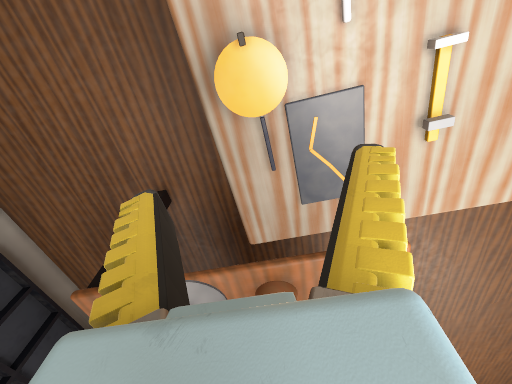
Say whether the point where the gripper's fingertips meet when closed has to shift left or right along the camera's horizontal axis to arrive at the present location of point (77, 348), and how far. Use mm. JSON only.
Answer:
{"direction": "left", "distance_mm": 37}

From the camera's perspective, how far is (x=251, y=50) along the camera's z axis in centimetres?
37.3

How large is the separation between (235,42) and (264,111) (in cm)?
11.1

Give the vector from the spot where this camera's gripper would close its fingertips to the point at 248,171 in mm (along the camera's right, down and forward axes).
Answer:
(-17, -48, 452)

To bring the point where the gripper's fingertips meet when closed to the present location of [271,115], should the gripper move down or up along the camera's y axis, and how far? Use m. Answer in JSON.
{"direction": "up", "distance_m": 0.161}

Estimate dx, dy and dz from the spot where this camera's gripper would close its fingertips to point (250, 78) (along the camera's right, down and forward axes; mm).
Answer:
(-8, -181, 253)

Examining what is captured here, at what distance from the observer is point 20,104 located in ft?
4.07

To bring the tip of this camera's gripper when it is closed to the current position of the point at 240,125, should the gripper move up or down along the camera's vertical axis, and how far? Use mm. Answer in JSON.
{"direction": "up", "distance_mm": 143}

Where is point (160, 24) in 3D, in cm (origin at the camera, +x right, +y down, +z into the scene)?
(-41.2, -72.3, 105.5)

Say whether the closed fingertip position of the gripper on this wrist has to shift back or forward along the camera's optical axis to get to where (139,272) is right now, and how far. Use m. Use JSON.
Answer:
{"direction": "back", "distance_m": 0.058}

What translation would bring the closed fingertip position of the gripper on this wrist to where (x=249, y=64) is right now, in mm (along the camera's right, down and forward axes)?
(-9, -198, 242)

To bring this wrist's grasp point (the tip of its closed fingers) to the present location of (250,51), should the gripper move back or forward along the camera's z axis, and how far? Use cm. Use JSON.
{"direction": "forward", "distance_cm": 23.3}

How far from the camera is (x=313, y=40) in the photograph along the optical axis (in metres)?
0.45

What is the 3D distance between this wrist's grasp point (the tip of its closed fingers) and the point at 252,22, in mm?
420

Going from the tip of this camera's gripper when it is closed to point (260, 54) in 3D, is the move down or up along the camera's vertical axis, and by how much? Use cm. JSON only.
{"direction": "up", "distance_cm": 21.0}

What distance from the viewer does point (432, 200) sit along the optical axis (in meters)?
0.63

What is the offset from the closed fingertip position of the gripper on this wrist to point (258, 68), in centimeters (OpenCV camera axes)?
(0.5, -19.3, 24.5)

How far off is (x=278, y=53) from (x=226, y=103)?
11.3cm

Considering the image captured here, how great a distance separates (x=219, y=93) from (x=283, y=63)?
0.11m

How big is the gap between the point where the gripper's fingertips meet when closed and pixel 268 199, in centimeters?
49.6
